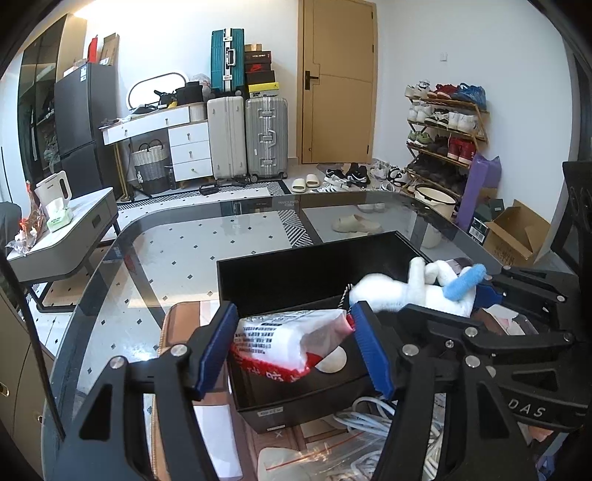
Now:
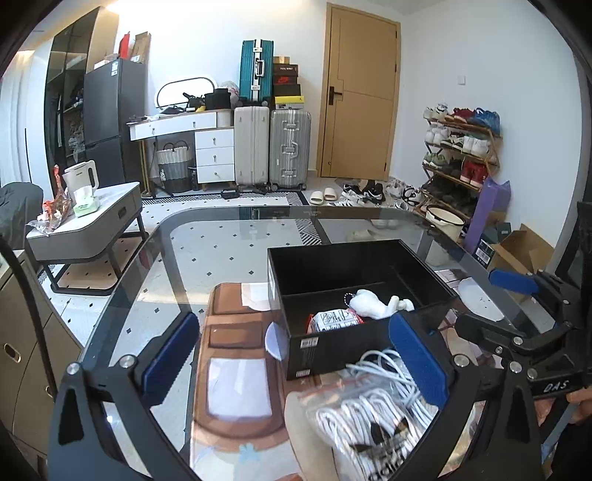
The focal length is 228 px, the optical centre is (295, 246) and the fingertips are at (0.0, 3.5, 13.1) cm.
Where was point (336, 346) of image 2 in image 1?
[314, 401]
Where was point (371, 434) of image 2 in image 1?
out of view
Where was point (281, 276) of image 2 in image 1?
[238, 295]
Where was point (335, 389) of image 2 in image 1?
[316, 458]
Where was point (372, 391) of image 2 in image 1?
[368, 455]
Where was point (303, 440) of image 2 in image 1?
out of view
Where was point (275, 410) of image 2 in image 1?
[246, 470]
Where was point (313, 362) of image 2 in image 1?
[285, 419]
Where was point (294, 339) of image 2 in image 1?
[246, 411]
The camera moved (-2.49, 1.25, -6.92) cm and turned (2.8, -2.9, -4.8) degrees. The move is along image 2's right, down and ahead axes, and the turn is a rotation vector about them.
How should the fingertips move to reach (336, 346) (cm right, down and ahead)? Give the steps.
Same point in image 1: (314, 401)
Lens distortion: too large to triangulate
Depth by eye ≈ 16.6 cm
Right of the camera ≈ 3.3 cm
Down from the camera ≈ 8.0 cm
Offset = (right, down, depth) - fingertips = (3.3, 8.0, 16.6) - (0.0, 3.5, 13.1) = (3.3, 4.5, 3.5) cm
If I closed now, would that point be between the fingertips? no
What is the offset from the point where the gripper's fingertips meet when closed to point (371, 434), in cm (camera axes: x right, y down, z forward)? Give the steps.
Same point in image 1: out of view, so can't triangulate
Depth by eye ≈ 10.7 cm
Right of the camera ≈ 5.2 cm
Down from the camera ≈ 12.6 cm
Offset = (right, down, depth) - fingertips = (5.2, 12.6, 10.7) - (0.0, 3.5, 13.1) = (5.2, 9.1, -2.4) cm
If I closed now, would that point be between the fingertips? no
